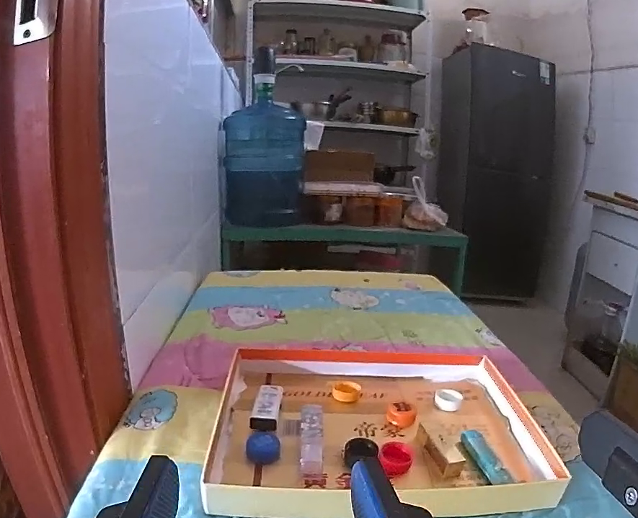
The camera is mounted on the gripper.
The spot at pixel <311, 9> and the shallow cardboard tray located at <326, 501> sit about 2.6 m from each other.
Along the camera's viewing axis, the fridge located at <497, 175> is 2.3 m out.
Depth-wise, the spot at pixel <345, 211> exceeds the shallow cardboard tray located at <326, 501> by 1.2 m.
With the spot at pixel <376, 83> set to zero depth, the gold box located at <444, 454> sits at -2.3 m.
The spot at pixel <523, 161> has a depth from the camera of 2.3 m.
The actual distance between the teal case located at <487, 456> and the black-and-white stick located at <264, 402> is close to 0.2 m.
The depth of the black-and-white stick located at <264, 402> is 0.4 m.
